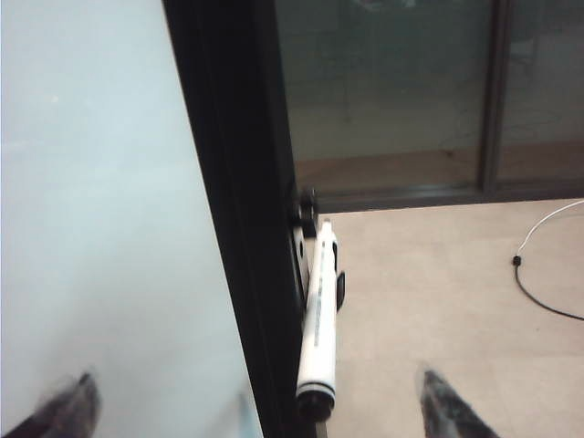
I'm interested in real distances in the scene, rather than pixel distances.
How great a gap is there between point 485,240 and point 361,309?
63.2 cm

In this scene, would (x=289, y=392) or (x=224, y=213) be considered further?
(x=289, y=392)

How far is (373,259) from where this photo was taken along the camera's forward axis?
1.58 m

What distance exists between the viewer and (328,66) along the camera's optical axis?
63.71 inches

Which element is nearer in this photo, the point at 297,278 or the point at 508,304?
the point at 297,278

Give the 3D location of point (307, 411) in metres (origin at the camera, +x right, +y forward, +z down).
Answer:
(0.004, 0.155, 0.072)

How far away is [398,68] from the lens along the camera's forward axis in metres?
1.60

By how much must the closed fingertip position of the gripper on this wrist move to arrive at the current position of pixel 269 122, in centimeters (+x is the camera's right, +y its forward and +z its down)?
(-0.1, 5.3, -7.1)

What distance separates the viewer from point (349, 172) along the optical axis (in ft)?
6.03

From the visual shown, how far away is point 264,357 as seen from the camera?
0.713ft

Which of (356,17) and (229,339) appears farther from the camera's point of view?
(356,17)

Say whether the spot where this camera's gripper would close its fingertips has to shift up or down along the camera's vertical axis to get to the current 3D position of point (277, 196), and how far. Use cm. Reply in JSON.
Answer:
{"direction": "up", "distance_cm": 4.5}

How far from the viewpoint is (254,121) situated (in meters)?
0.15

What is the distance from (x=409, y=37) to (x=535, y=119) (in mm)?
615

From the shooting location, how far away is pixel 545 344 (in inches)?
46.62

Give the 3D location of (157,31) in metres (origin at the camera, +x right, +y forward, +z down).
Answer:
(-0.050, 0.148, -0.066)

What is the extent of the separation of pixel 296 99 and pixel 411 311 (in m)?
0.94

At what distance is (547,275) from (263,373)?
4.968ft

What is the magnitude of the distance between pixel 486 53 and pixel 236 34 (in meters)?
1.69

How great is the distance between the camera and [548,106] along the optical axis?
164.7 cm

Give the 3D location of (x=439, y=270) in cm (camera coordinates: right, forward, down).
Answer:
(50.9, 149.0, 18.9)

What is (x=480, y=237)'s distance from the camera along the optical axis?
5.406ft

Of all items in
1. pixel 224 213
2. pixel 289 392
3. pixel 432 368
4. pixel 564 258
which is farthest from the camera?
pixel 564 258

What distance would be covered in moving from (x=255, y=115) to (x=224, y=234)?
2.37 inches

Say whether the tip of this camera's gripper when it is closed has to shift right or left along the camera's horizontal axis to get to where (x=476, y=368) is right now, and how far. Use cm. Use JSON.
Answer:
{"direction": "right", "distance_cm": 49.3}

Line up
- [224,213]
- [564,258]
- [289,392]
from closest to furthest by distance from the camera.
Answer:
[224,213]
[289,392]
[564,258]

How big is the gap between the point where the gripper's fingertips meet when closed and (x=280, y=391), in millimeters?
138
